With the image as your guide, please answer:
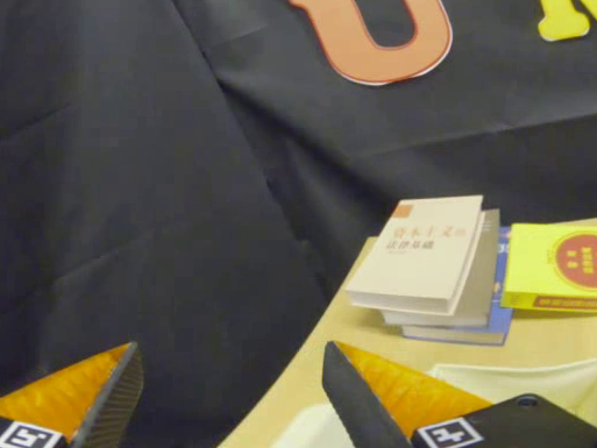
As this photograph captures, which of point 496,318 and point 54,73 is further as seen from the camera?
point 54,73

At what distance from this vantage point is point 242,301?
0.962 meters

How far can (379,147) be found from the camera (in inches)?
33.22

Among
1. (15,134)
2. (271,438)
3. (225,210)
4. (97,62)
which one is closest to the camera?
(271,438)

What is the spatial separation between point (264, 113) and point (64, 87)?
0.492m

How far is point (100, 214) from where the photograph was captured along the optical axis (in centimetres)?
71.3

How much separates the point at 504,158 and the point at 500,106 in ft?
0.429

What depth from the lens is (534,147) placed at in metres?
0.676

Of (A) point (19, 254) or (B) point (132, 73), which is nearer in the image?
(A) point (19, 254)

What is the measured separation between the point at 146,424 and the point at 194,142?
0.858m

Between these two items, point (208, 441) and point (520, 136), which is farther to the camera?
point (208, 441)

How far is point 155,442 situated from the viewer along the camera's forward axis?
0.811 m

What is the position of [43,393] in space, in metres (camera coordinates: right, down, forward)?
(-0.078, 0.068, 0.088)

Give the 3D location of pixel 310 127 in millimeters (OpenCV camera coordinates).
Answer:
(32, -264, 876)

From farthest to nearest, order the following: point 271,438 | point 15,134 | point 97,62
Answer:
point 97,62
point 15,134
point 271,438

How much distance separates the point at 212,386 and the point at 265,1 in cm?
114.8

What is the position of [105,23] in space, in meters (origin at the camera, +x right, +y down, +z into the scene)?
(-0.434, -0.525, 0.661)

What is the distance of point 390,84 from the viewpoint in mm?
752

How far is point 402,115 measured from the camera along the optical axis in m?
0.781

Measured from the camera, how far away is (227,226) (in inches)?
36.10

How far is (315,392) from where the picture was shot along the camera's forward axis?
519 millimetres

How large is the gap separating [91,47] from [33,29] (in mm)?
152

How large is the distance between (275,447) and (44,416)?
1.510ft
